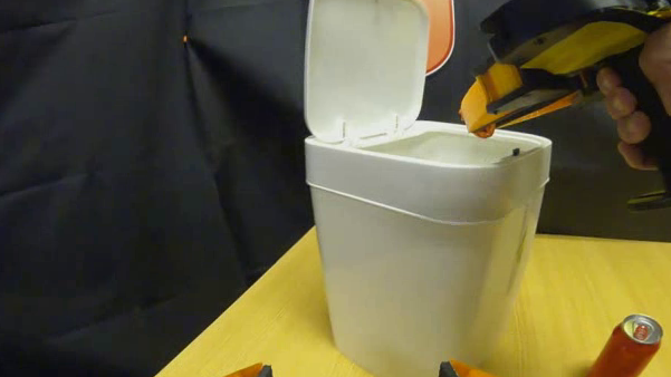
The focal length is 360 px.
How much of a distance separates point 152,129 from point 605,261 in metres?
0.949

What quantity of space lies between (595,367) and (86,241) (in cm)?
84.9

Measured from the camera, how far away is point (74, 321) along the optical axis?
1.807 ft

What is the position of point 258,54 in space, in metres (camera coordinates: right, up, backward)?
(-0.159, 0.314, -0.674)

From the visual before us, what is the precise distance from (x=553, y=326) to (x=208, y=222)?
2.404 ft

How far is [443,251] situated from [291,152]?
21.04 inches

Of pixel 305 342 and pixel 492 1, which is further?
pixel 492 1

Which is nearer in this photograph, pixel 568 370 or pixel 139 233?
pixel 568 370

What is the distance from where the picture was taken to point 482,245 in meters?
0.232

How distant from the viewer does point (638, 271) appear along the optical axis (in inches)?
18.46

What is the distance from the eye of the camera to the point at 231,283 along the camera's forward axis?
0.858 m

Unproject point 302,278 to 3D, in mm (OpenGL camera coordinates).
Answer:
(-58, -170, -580)

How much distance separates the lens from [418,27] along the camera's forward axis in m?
0.387

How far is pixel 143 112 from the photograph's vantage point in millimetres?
642

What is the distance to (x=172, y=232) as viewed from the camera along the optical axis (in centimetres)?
73.6

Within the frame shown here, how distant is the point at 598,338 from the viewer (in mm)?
342

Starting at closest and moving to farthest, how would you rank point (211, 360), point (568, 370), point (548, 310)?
point (568, 370) < point (211, 360) < point (548, 310)

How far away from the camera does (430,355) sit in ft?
0.928

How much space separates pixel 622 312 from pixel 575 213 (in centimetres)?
27.6

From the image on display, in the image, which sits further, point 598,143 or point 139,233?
point 139,233

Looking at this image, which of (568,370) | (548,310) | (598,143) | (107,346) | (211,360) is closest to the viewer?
(568,370)

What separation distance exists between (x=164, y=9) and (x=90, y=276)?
650mm

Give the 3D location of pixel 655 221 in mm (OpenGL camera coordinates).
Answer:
(699, -57, -545)
